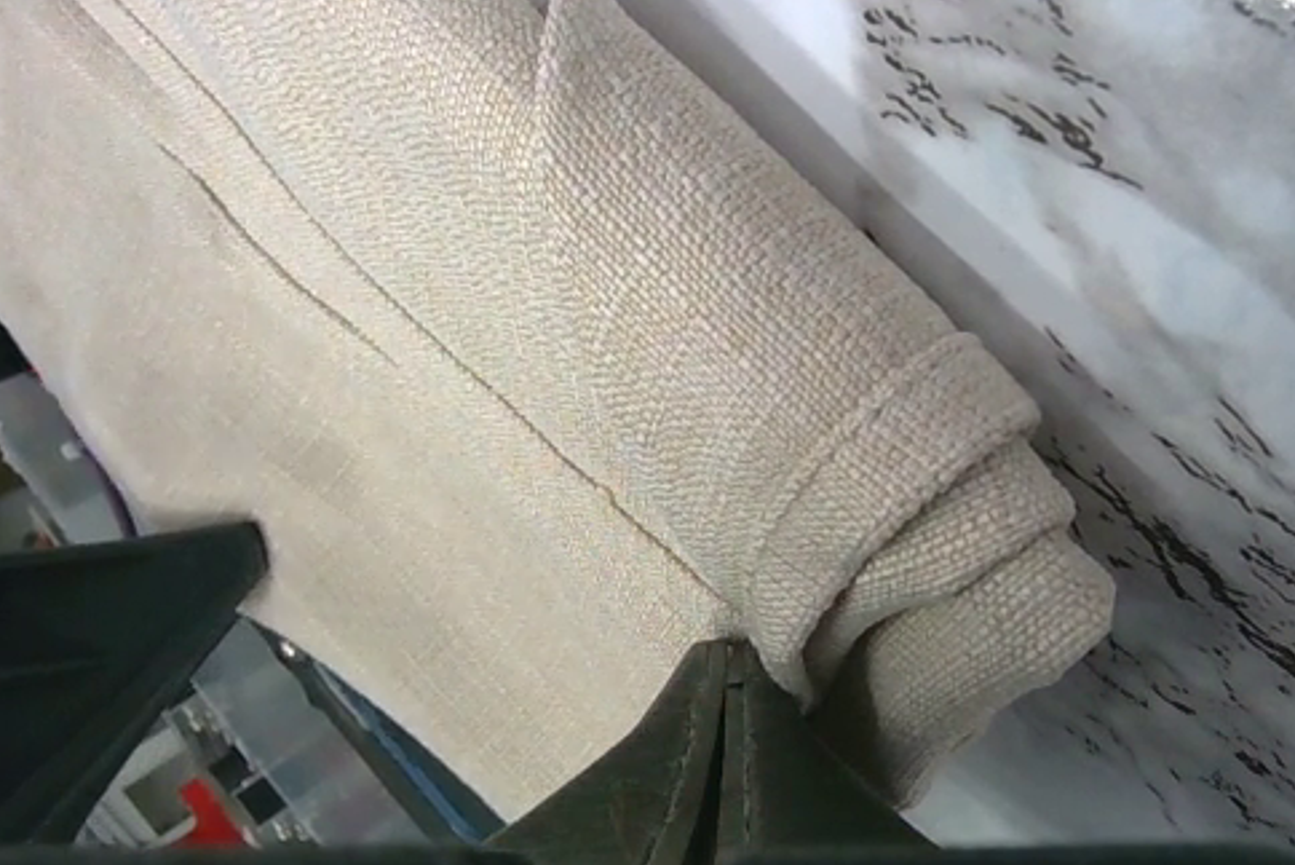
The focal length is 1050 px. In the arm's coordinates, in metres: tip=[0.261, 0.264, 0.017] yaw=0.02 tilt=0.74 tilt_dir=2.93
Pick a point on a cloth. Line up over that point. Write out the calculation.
Cloth: pixel (386, 261)
Going straight down, the gripper lands at: (769, 638)
Gap right in the image ≈ -0.053 m
Gap up in the image ≈ 0.048 m
Image right, in the arm's axes = (cos(yaw), sin(yaw)) = (cos(0.02), sin(0.02)) = (1.000, 0.020)
Image up, in the arm's axes = (-sin(yaw), cos(yaw)) = (-0.020, 1.000)
Move = gap right * image right + gap up * image up = -0.053 * (1.000, 0.020) + 0.048 * (-0.020, 1.000) = (-0.054, 0.047) m
Goal = tip + move = (0.261, 0.264) + (-0.054, 0.047) = (0.207, 0.311) m
Length of the move = sqrt((-0.054)^2 + 0.047^2) = 0.072 m
Lined up already (within 0.02 m)? 0.072 >= 0.02, so no
